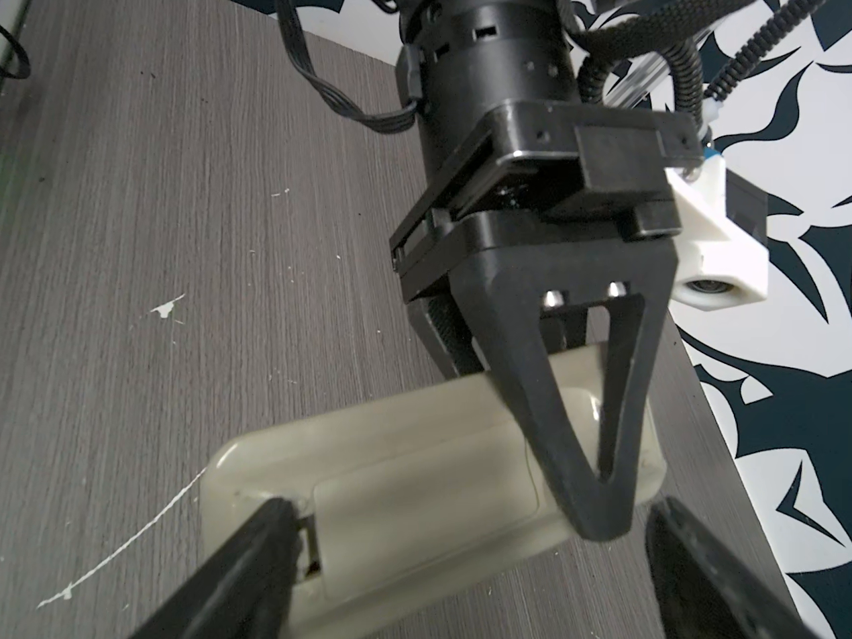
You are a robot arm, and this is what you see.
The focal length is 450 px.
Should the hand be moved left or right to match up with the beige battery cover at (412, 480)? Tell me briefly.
Left!
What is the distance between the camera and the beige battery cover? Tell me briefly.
109 mm or so.
